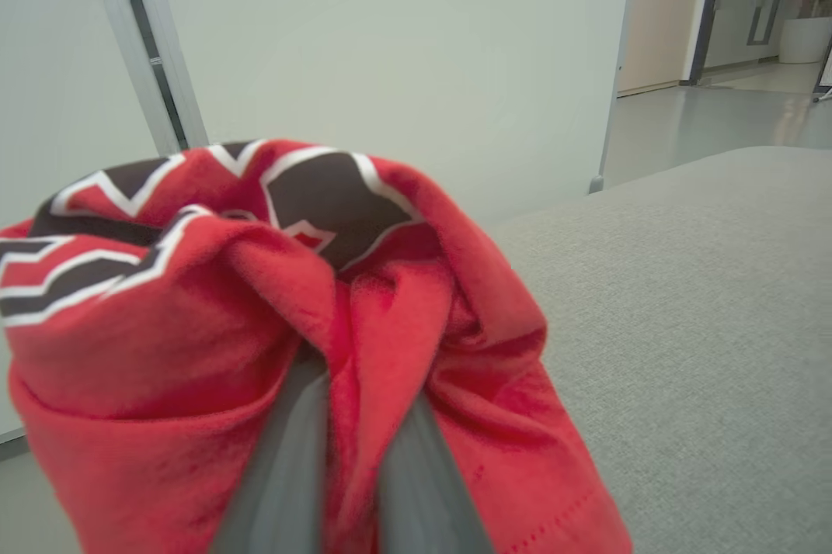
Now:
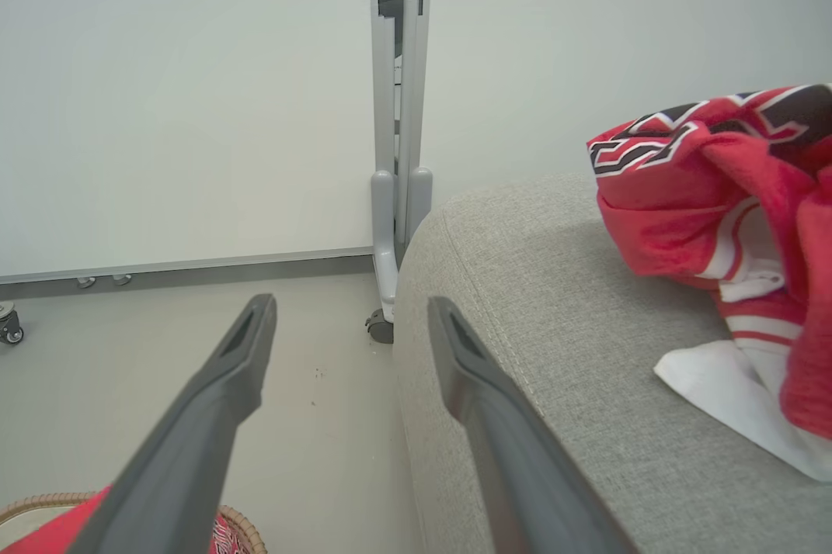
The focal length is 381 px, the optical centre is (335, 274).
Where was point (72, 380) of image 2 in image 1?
out of view
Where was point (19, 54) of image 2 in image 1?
out of view
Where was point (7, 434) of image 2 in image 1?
out of view
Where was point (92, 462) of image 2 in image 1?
out of view
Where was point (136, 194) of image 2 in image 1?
out of view
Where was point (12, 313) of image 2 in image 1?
out of view
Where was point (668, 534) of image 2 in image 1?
out of view
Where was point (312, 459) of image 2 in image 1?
out of view
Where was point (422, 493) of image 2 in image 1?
out of view
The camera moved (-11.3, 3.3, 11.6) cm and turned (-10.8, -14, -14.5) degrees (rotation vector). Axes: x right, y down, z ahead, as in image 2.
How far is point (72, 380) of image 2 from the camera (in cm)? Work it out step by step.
Match in image 1: out of view, so can't triangulate
Depth by eye ≈ 66.2 cm
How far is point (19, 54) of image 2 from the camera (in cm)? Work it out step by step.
Match in image 1: out of view, so can't triangulate
Depth by eye ≈ 54.7 cm
